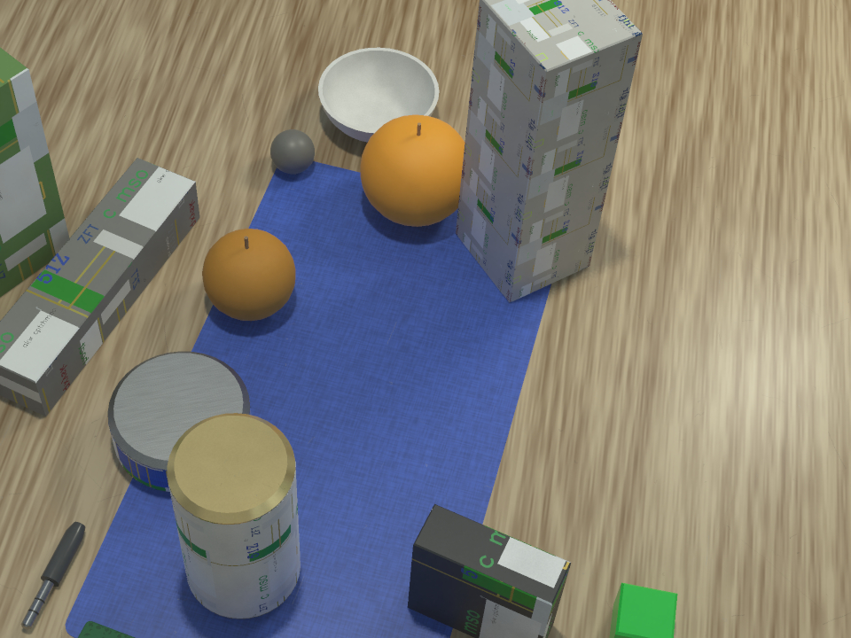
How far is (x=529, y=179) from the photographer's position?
0.854m

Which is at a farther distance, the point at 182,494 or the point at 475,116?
the point at 475,116

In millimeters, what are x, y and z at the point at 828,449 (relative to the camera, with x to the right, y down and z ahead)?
(255, 83, 898)

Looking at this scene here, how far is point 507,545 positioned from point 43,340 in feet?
1.046

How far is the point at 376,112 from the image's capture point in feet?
3.437

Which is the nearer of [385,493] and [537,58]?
[537,58]

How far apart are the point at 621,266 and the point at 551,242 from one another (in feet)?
0.254

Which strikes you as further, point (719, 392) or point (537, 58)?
point (719, 392)

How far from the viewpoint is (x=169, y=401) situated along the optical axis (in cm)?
85.3

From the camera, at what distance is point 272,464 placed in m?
0.731

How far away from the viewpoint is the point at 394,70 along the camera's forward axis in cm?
105.7

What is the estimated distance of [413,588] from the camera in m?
0.796

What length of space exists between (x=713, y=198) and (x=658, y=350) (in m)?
0.145

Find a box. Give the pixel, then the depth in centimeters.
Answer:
(92, 283), 89.8 centimeters

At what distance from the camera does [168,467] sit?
2.398 feet

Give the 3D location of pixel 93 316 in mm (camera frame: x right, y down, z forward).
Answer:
(-208, -1, 891)

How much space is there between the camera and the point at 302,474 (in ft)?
2.849

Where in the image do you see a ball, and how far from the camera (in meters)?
(292, 151), 0.989 meters

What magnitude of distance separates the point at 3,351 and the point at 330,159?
0.923 ft
